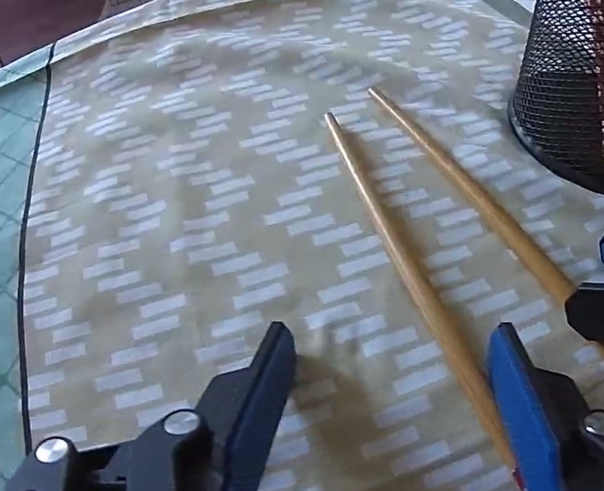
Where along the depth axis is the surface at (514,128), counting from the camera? 17.1 cm
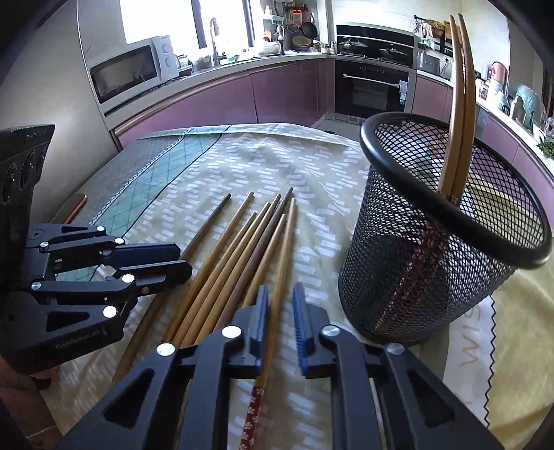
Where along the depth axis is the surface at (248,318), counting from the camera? 9.3 cm
